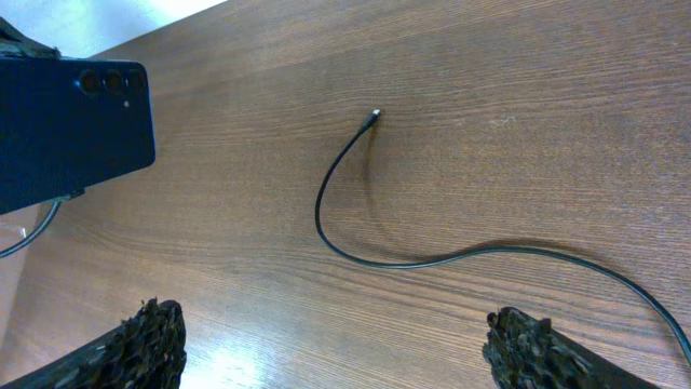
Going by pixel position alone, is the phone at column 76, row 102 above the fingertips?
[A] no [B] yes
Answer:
B
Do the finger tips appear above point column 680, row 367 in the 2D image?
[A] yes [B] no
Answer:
A
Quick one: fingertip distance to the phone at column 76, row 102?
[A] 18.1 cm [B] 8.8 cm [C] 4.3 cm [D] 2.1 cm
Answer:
A
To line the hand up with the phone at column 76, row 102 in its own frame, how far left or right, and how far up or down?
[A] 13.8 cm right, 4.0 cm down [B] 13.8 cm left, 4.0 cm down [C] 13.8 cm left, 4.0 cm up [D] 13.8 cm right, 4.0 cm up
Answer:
C
